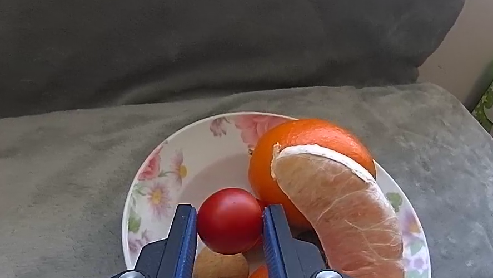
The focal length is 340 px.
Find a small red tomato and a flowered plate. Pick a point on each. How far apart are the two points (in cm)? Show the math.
Small red tomato: pixel (230, 222), depth ≈ 11.2 cm
Flowered plate: pixel (148, 180), depth ≈ 17.8 cm
Difference in the image plane ≈ 4.4 cm
Depth difference = 17.8 − 11.2 = 6.6 cm
Total distance = √(difference in the image plane² + depth difference²) = √(4.4² + 6.6²) = 7.9 cm
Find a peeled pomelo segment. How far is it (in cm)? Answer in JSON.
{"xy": [354, 219], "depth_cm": 14.4}
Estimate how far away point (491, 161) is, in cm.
32.3
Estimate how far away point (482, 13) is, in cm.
43.9
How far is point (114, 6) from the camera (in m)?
0.223
